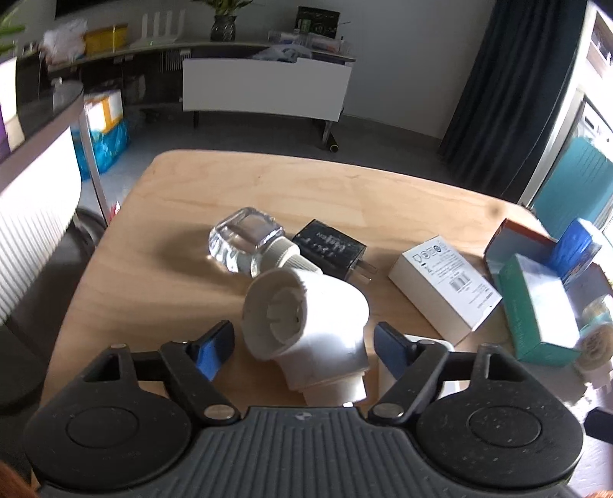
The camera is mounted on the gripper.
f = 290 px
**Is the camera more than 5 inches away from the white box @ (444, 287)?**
yes

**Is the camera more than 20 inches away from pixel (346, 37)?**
yes

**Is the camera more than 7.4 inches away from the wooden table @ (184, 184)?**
yes

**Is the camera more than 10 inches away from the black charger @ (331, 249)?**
no

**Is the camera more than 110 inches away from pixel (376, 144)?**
no

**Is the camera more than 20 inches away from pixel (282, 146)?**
yes

